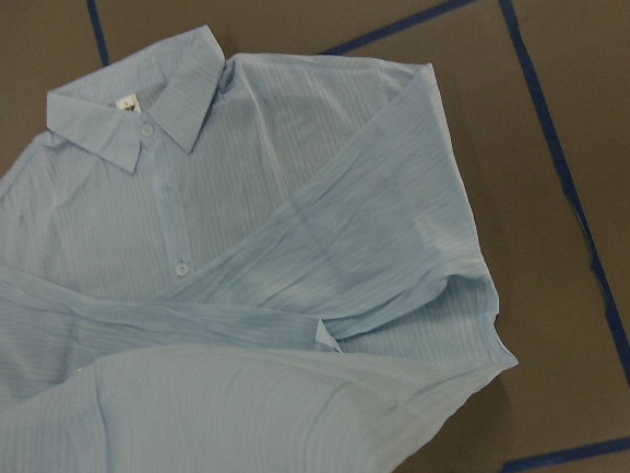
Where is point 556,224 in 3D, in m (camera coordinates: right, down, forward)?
(0.204, -0.010, 0.421)

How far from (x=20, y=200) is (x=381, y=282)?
40.5cm

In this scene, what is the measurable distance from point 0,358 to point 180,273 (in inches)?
9.15

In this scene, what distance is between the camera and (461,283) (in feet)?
1.419

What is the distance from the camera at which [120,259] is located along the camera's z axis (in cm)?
52.4

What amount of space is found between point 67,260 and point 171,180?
5.71 inches

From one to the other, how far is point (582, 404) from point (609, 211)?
16.0 centimetres

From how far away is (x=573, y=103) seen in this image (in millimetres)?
425

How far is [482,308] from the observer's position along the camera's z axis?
1.404 ft

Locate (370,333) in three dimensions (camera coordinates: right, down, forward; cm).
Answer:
(5.0, 8.8, 45.4)

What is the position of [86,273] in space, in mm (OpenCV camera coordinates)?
(-238, 39, 533)

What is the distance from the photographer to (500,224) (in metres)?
0.434

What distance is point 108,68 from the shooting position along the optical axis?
1.791 ft

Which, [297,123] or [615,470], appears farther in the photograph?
[297,123]

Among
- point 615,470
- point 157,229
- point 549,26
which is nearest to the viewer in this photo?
point 615,470

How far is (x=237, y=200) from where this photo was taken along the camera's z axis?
19.51 inches

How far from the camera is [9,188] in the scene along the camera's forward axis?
1.858 feet

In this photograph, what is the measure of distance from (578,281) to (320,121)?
0.267 metres

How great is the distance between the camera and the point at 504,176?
43.6cm

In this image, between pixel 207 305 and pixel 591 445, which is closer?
pixel 591 445

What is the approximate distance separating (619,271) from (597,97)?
0.481ft

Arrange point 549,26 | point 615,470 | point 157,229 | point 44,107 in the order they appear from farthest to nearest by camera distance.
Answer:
point 44,107 > point 157,229 > point 549,26 > point 615,470
